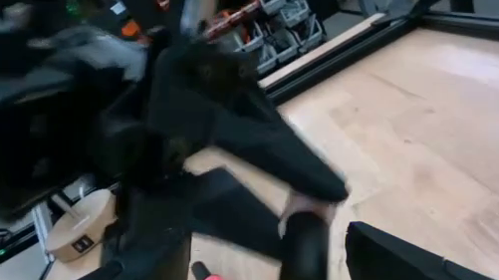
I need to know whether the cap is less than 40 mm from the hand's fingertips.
Yes.

